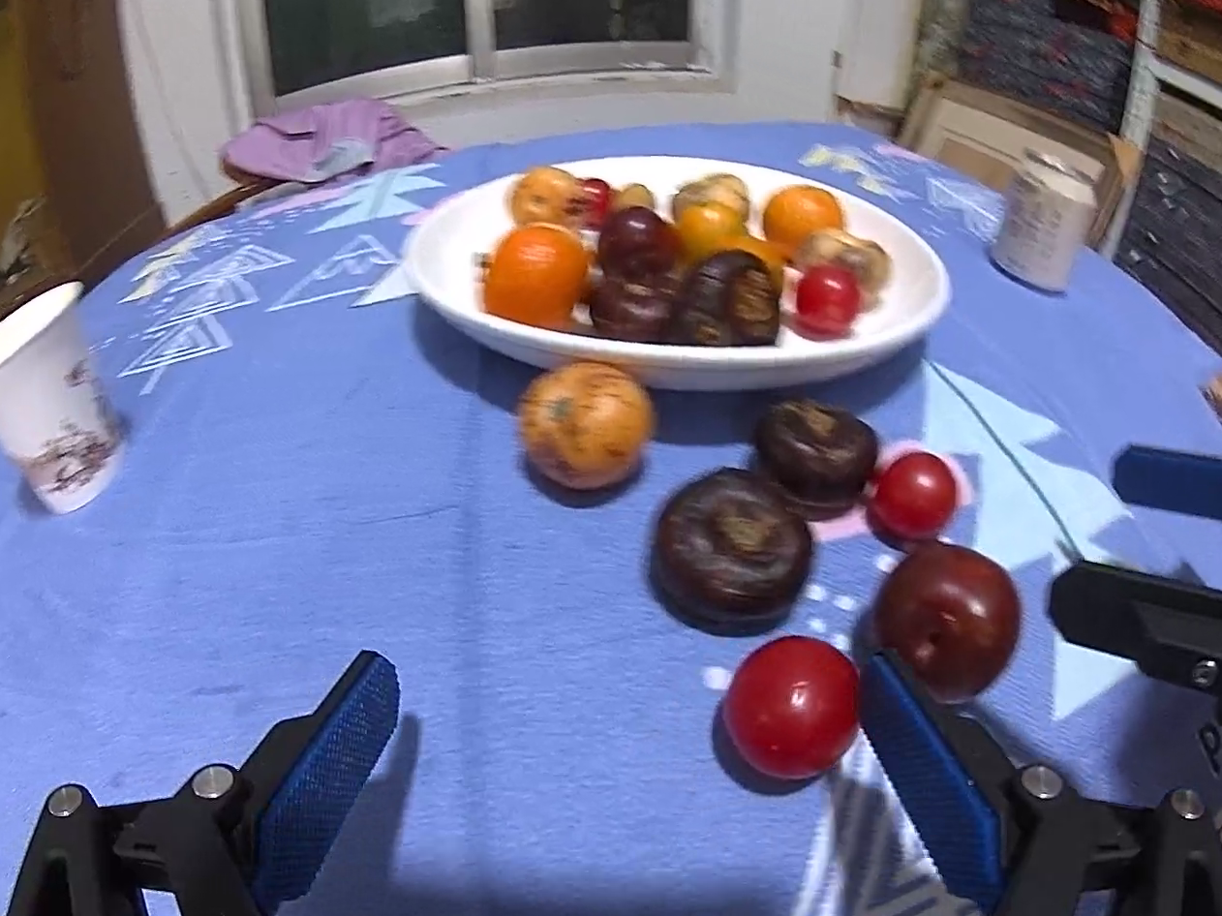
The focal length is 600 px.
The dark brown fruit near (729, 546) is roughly 40 mm across.
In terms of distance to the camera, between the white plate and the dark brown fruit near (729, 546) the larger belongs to the white plate.
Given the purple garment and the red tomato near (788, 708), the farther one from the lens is the purple garment.
